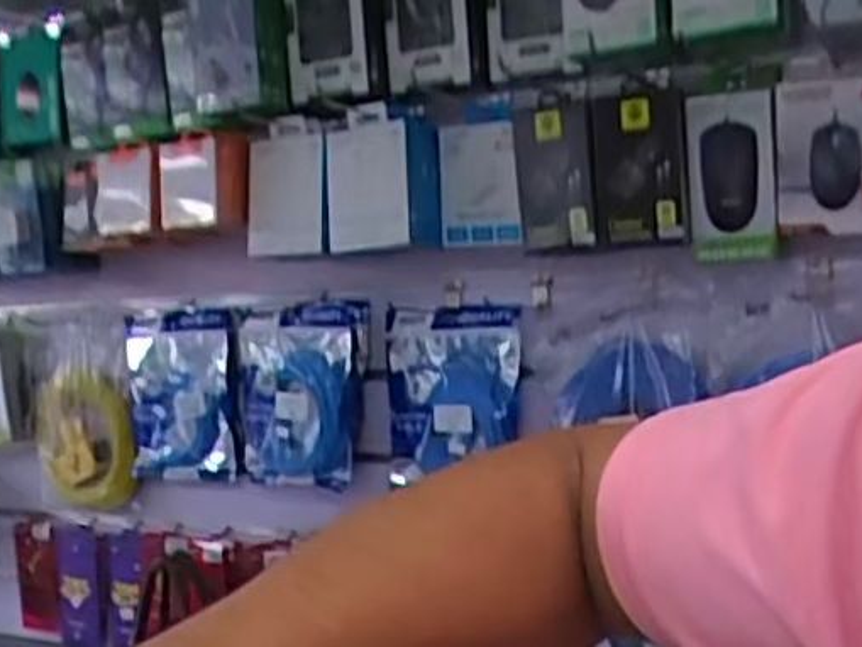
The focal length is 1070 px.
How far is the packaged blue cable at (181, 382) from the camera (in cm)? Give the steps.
Edge pixels: (179, 307), (185, 479)
Actual span: about 22.1 cm
Span in the image = sqrt((185 - 179)^2 + (479 - 307)^2) = 172 px
Depth = focal length * actual span / span in the image = 1070 * 22.1 / 172 = 137.5 cm
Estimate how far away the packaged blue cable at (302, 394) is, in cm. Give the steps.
Edge pixels: (302, 302), (302, 485)
Actual span: about 22.3 cm
Span in the image = 485 - 302 = 183 px
Depth = focal length * actual span / span in the image = 1070 * 22.3 / 183 = 130.4 cm
